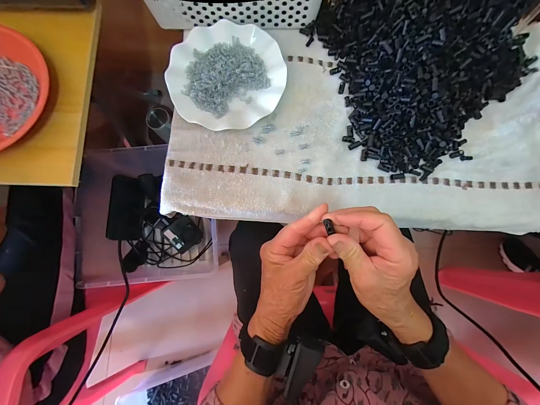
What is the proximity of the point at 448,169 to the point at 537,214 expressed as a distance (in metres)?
0.145

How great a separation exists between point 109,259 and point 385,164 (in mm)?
647

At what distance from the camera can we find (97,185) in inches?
22.44

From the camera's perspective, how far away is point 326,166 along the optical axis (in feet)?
1.186

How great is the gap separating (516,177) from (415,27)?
0.910ft

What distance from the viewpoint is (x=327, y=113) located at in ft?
1.236

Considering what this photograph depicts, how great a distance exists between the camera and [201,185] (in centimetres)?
35.4

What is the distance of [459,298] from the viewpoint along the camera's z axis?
2.257 ft

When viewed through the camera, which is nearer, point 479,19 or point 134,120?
point 479,19

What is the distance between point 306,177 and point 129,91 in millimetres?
749

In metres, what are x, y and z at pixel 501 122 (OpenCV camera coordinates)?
(0.366, -0.126, 0.364)

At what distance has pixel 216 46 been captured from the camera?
0.380m

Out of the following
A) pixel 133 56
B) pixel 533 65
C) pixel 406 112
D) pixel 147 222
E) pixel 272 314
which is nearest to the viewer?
pixel 272 314

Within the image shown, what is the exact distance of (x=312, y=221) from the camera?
261 millimetres

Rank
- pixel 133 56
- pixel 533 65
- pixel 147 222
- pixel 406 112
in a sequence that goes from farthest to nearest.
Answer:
pixel 133 56 → pixel 147 222 → pixel 533 65 → pixel 406 112

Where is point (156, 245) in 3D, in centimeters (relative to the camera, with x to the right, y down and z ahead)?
(-30.6, 11.7, 62.2)

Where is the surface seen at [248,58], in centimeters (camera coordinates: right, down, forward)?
(-3.5, -23.1, 36.8)

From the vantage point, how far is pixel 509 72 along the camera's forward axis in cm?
37.2

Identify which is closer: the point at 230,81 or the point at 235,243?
the point at 230,81

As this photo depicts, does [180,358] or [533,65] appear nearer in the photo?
[533,65]

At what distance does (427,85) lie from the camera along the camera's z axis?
331 millimetres

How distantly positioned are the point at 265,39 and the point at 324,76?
0.113m

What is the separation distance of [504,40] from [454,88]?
0.117 meters
